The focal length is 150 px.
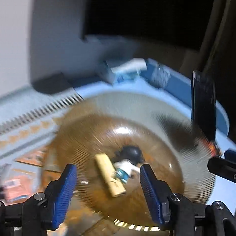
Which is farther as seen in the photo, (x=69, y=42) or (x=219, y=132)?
(x=219, y=132)

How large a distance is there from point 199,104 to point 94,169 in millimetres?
265

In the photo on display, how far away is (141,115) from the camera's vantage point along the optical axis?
351mm

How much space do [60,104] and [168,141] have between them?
27.4cm

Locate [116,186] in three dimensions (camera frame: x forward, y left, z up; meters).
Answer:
(0.218, 0.001, -0.105)

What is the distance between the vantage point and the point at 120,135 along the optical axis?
319 mm

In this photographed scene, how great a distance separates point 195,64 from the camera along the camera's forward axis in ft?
4.595

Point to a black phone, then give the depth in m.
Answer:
[204,101], 0.319 m

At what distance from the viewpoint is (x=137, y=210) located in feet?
0.666

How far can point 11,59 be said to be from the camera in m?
0.277

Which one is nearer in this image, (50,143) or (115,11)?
(50,143)

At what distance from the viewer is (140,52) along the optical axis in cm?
63.5

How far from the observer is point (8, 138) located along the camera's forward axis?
0.247 m

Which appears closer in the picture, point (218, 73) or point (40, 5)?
point (40, 5)

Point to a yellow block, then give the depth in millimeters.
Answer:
(108, 173), 233 millimeters

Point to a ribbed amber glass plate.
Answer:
(187, 136)

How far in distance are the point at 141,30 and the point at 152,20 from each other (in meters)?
0.064

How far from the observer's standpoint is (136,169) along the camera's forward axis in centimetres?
25.1

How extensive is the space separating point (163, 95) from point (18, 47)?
1.558 feet

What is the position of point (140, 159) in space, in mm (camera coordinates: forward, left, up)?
(263, -41, -74)
